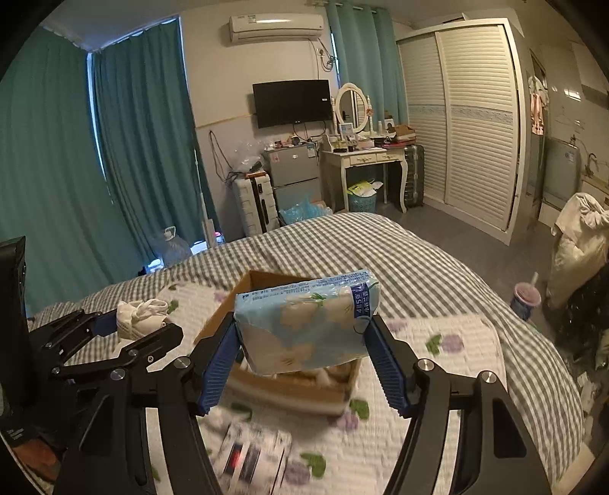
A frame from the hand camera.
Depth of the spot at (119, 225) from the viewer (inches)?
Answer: 65.3 inches
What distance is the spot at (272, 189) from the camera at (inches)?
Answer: 71.8 inches
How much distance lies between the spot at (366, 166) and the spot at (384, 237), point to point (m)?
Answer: 1.869 meters
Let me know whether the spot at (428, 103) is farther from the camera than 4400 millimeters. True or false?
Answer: false
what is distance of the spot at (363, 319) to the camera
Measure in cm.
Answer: 10.4 centimeters
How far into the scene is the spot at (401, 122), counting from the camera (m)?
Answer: 2.217 meters
